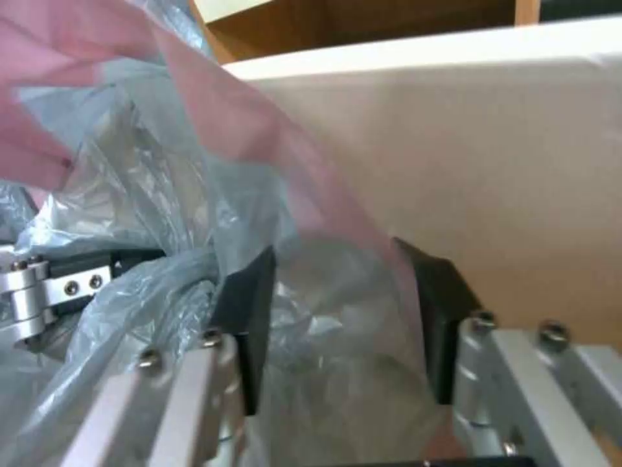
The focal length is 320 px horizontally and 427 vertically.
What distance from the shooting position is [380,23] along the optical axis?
67.5 centimetres

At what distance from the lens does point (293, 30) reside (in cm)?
63.1

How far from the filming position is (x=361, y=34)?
696 millimetres

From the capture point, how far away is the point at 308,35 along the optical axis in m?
0.678

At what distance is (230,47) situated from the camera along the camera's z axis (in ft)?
1.593
